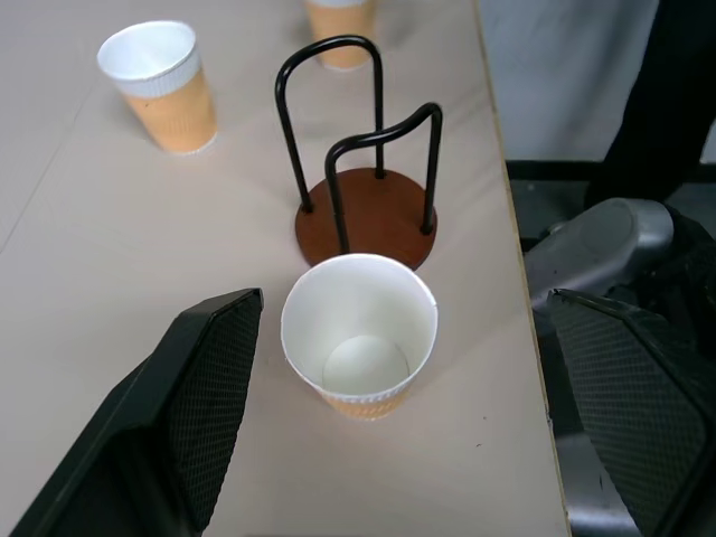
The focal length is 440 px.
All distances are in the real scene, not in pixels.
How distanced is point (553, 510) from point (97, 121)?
486 mm

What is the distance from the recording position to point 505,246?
1.049 ft

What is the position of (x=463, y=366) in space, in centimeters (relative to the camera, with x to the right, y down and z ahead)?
(6.7, 6.1, 27.9)

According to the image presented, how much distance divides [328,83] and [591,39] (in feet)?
2.46

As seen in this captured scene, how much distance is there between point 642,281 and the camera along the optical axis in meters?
0.44

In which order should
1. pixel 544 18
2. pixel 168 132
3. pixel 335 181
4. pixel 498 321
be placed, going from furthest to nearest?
pixel 544 18
pixel 168 132
pixel 498 321
pixel 335 181

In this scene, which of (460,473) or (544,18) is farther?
(544,18)

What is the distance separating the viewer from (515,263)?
1.025 feet

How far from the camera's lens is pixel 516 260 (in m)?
0.31

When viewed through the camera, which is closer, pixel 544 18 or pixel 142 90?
pixel 142 90

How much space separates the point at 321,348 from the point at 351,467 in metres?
0.07

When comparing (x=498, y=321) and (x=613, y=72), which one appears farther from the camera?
(x=613, y=72)

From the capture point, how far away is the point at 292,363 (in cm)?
19.4

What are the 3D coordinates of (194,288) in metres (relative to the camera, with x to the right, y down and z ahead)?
(-0.119, 0.013, 0.322)

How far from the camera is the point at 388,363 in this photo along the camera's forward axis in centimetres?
27.8

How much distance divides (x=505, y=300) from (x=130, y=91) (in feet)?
1.02

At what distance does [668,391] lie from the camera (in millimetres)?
65

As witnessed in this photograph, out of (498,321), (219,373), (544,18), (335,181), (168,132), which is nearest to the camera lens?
(219,373)

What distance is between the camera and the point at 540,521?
0.773ft

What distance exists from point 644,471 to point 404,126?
176 mm

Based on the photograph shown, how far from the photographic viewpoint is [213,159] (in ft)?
1.26

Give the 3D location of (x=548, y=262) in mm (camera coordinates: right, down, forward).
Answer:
(232, -10, 535)
